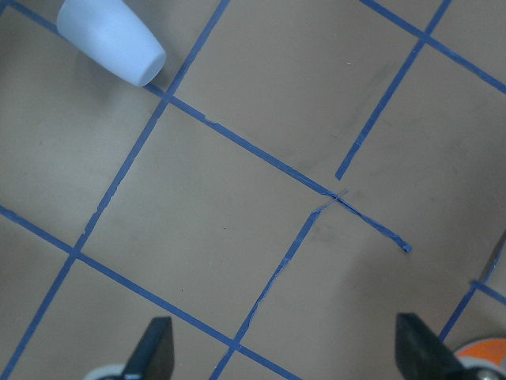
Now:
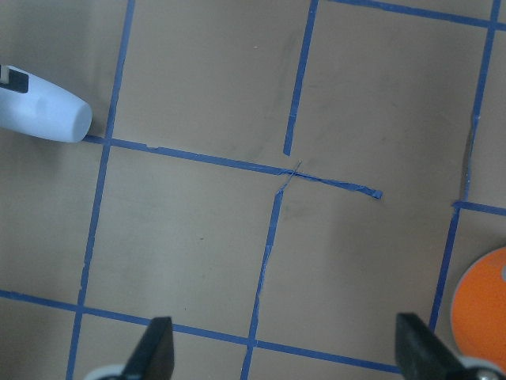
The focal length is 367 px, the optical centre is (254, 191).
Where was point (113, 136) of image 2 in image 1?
[175, 94]
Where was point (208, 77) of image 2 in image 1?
[291, 73]
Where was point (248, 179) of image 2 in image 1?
[292, 187]
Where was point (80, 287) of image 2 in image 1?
[83, 232]
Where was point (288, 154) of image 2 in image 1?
[338, 178]
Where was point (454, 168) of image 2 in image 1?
[485, 249]
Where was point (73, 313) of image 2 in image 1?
[67, 254]
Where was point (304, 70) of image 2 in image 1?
[385, 105]
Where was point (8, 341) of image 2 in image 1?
out of view
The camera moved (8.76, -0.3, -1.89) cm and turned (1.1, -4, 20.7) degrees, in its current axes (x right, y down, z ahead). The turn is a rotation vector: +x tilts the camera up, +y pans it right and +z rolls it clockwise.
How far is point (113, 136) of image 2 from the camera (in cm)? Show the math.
Match in image 1: (175, 94)
Lens distortion: small
With the camera's turn undone = (175, 94) rotated by (-1.1, 4, -20.7) degrees = (174, 132)
Parallax in x = 174 - 113 = 61 px
Pixels from centre = 174 - 254 = -80 px
Depth = (focal length * move right - pixels from centre * move ahead) / parallax = (367 * 8.76 - (-80) * (-1.89)) / 61 = (3214.92 - 151.2) / 61 = 3063.72 / 61 = 50.2 cm
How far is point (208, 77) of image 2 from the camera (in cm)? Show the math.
Match in image 1: (291, 73)
Lens distortion: small
With the camera's turn undone = (291, 73) rotated by (-1.1, 4, -20.7) degrees = (273, 70)
Parallax in x = 273 - 208 = 65 px
Pixels from centre = 273 - 254 = 19 px
Depth = (focal length * move right - pixels from centre * move ahead) / parallax = (367 * 8.76 - 19 * (-1.89)) / 65 = (3214.92 - (-35.91)) / 65 = 3250.83 / 65 = 50.0 cm
